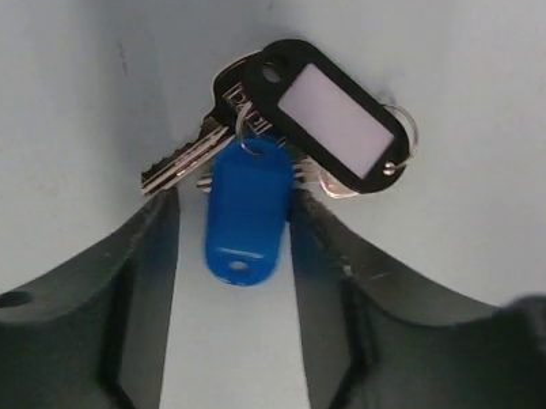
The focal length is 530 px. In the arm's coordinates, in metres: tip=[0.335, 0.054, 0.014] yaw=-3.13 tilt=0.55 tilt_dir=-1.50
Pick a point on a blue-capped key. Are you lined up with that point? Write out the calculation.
Blue-capped key: at (253, 173)
Going straight down, the gripper lands at: (232, 201)
Error right in the image ≈ 0.006 m
Error up in the image ≈ 0.013 m
Image right, in the arm's axes = (cos(yaw), sin(yaw)) = (cos(-3.13), sin(-3.13)) = (-1.000, -0.012)
Image up, in the arm's axes = (-sin(yaw), cos(yaw)) = (0.012, -1.000)
Move = error right * image right + error up * image up = 0.006 * (-1.000, -0.012) + 0.013 * (0.012, -1.000) = (-0.006, -0.013) m
Goal = tip + move = (0.335, 0.054) + (-0.006, -0.013) = (0.329, 0.041) m
Distance to move = sqrt((-0.006)^2 + (-0.013)^2) = 0.014 m
Lined up (within 0.02 m)? 0.014 < 0.02, so yes
